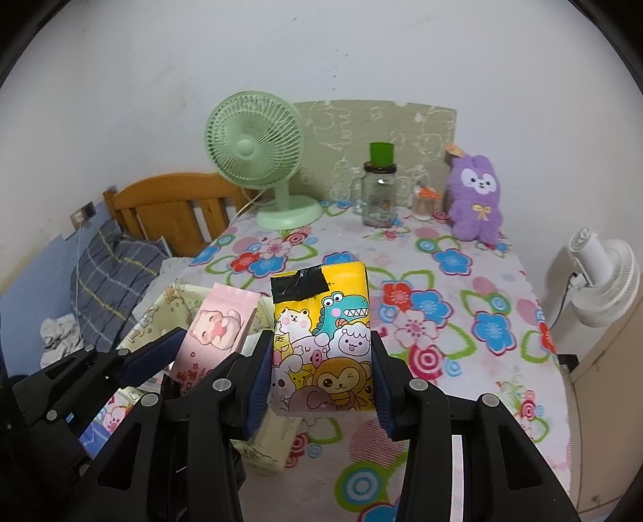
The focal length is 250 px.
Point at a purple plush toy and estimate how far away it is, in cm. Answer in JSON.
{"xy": [472, 184], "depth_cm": 44.4}
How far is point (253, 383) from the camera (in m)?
0.08
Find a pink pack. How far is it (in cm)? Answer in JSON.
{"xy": [217, 332], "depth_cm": 13.8}
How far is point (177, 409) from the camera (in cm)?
6.5
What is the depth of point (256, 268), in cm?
45.7
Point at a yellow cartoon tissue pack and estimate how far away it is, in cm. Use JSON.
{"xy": [322, 376], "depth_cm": 9.6}
